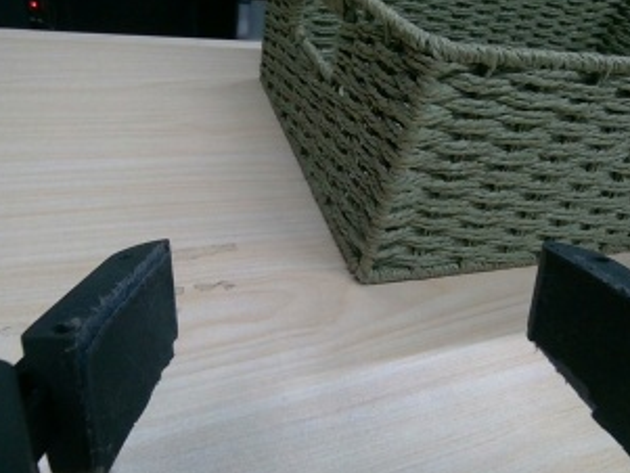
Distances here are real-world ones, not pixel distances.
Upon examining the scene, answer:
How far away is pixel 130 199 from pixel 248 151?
0.296 ft

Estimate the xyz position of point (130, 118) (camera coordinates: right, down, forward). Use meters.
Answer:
(-0.133, -0.085, 0.327)

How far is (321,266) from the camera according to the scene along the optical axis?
0.817ft

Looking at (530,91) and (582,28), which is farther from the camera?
(582,28)

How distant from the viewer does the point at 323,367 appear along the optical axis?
0.667 feet

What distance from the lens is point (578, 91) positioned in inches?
8.08

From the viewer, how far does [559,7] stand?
454 millimetres

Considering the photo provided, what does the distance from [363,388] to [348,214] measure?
3.62 inches

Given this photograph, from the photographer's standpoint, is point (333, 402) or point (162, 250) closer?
point (162, 250)

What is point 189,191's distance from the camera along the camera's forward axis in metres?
0.28

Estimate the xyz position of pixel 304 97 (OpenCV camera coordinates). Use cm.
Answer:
(-0.7, -9.3, 30.2)

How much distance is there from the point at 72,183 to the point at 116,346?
0.23m

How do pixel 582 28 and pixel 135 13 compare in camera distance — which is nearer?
pixel 582 28

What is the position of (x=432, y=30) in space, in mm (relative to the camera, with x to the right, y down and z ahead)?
(111, -196, 431)

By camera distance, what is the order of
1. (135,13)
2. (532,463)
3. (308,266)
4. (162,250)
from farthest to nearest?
(135,13) > (308,266) > (532,463) > (162,250)

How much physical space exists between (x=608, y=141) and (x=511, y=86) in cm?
7.7

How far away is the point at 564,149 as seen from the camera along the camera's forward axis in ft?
0.74

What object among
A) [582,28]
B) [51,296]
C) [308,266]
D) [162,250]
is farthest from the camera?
[582,28]

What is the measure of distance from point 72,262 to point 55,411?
17.9 centimetres

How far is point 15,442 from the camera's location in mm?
50

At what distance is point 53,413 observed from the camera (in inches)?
2.58

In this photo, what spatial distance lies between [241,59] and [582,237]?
32.8 cm

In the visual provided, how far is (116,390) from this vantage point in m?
0.07
